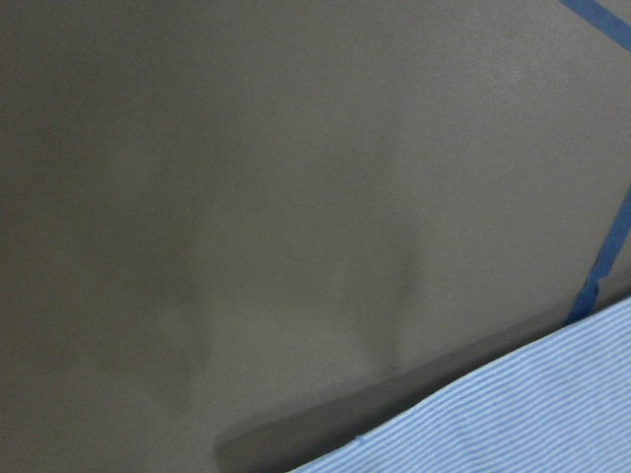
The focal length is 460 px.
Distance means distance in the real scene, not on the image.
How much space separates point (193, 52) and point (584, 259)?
0.602ft

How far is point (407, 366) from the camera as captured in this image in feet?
0.62

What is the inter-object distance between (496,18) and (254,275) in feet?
0.47

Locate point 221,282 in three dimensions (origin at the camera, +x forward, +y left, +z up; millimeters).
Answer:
(174, 36, -16)

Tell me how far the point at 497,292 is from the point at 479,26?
11.1 cm

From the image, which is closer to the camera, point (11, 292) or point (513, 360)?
point (11, 292)

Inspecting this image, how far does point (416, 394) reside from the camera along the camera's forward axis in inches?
7.49

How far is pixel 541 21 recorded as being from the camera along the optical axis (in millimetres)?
192

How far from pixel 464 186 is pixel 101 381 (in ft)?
0.53

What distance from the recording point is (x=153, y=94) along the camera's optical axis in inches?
6.55

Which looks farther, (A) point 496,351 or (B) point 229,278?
(A) point 496,351

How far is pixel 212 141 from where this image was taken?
171mm

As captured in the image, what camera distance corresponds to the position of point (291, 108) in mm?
176

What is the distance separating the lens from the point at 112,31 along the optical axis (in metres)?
0.16

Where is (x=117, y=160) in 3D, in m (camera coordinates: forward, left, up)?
(0.165, 0.071, 0.029)

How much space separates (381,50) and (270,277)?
99 millimetres

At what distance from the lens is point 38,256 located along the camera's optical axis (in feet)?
0.53

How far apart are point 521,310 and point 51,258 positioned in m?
0.19

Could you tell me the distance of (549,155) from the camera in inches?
7.72

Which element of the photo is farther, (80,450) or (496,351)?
(496,351)

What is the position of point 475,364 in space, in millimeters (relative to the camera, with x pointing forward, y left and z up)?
(195, -68, -53)
